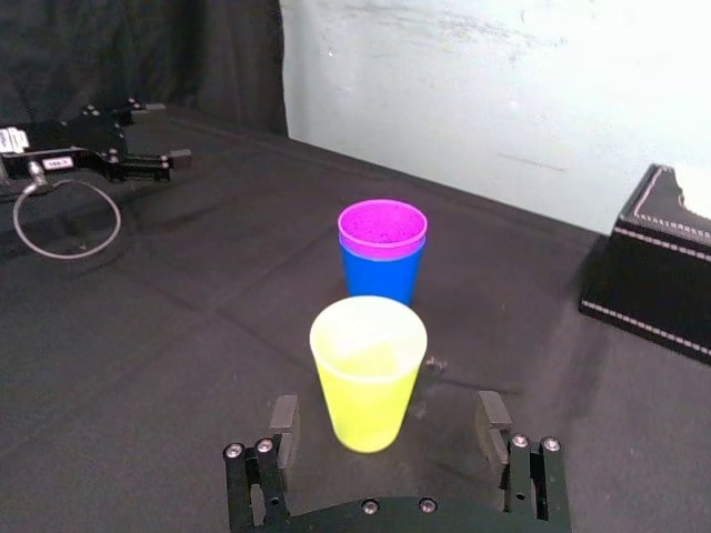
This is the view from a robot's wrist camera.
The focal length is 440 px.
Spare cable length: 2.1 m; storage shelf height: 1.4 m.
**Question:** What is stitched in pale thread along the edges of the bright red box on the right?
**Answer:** The box is black, not red.

**Question:** Of pixel (x=359, y=261) and pixel (x=310, y=113), is the latter farther from the camera? (Y/N)
**Answer:** Y.

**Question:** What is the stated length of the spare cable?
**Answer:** 2.1 m

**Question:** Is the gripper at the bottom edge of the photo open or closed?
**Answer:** The gripper is open.

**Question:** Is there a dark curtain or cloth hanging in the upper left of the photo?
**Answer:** Yes, dark fabric hangs in the upper left.

